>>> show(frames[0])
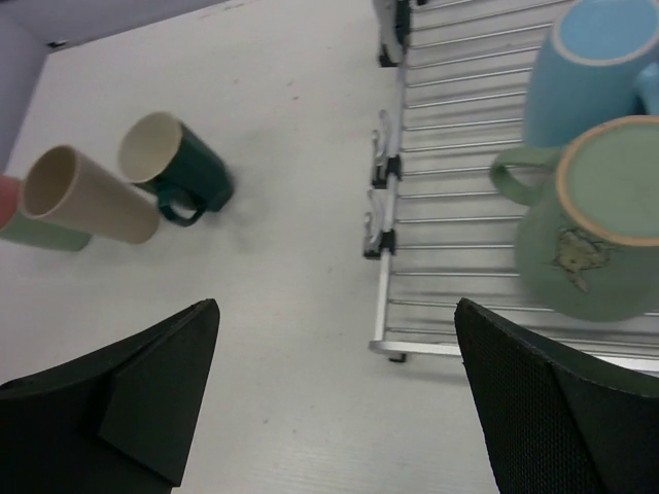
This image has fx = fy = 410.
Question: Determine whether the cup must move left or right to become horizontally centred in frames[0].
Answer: right

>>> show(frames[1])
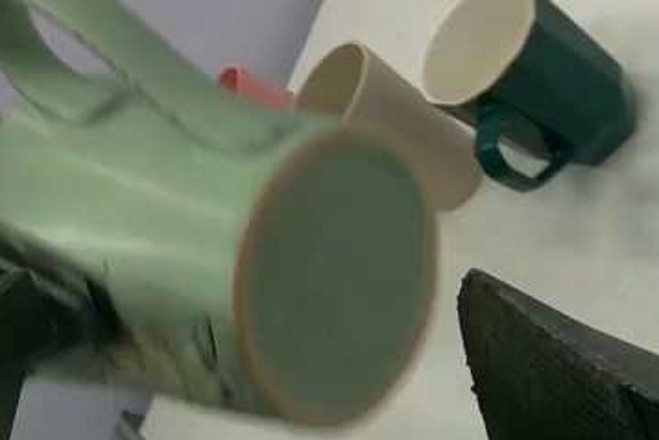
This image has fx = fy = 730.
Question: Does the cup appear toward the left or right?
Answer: right

